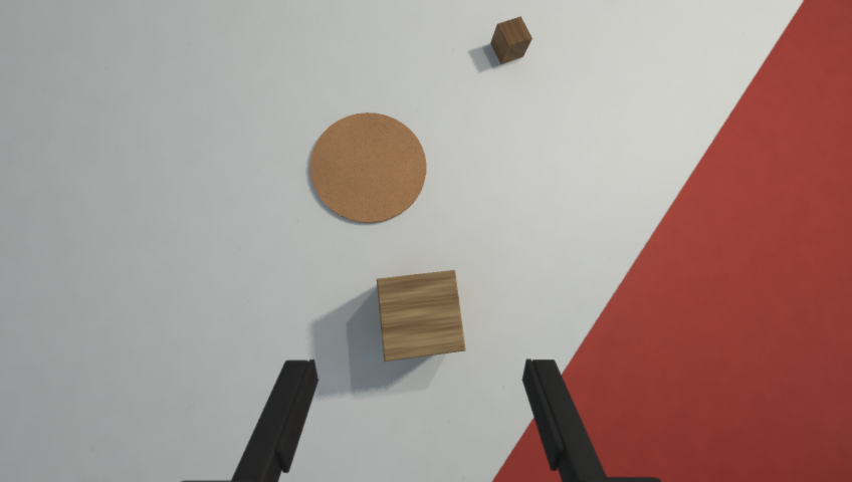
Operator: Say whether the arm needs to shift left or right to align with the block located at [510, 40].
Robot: Right
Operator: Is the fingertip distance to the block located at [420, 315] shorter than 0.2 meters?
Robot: Yep
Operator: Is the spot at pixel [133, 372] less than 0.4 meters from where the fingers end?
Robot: Yep
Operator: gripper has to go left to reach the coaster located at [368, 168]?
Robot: Yep
